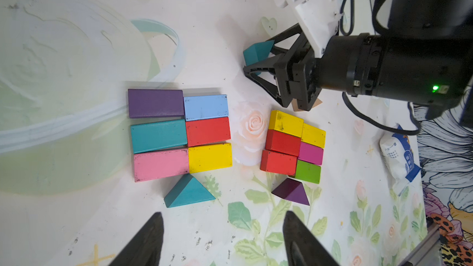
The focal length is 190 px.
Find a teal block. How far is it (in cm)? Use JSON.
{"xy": [155, 136], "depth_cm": 20.9}
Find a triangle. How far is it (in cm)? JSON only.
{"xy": [188, 192], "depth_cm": 20.9}
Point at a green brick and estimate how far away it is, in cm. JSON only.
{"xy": [307, 171], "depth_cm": 31.5}
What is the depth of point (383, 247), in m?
0.44
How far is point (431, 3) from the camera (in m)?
0.14
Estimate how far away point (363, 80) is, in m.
0.19
